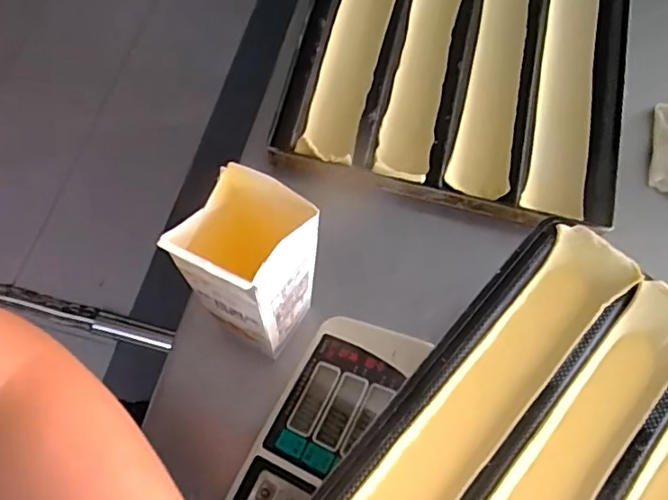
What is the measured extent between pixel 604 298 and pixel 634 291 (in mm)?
26

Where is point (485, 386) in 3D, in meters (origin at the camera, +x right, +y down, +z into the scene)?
(0.119, 0.107, 0.452)

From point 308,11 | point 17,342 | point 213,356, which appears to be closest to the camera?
point 17,342

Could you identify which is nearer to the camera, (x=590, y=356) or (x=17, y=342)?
(x=17, y=342)

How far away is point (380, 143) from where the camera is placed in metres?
0.672

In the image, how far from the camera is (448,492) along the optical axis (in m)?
0.425

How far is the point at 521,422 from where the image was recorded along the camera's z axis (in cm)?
44.3

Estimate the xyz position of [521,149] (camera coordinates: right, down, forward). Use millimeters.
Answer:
(220, -118, 676)

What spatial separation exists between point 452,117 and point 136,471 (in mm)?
533

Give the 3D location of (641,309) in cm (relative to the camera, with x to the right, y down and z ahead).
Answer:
(25.4, 4.9, 47.6)

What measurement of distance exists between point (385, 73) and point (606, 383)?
1.421 ft

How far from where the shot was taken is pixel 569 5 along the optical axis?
0.819 m

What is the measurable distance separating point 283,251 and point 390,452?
0.576 ft

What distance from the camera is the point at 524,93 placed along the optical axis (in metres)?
0.720

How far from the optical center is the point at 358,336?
0.560 metres

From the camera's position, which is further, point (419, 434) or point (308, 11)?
point (308, 11)

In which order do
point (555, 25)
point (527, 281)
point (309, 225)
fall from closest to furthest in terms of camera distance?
point (309, 225), point (527, 281), point (555, 25)

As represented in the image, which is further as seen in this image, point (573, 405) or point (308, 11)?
point (308, 11)

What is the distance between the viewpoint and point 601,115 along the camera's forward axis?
0.685 m

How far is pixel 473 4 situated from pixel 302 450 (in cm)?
58.5

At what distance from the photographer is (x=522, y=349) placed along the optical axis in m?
0.465

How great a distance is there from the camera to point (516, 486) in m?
0.432

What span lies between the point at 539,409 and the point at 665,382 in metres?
0.105
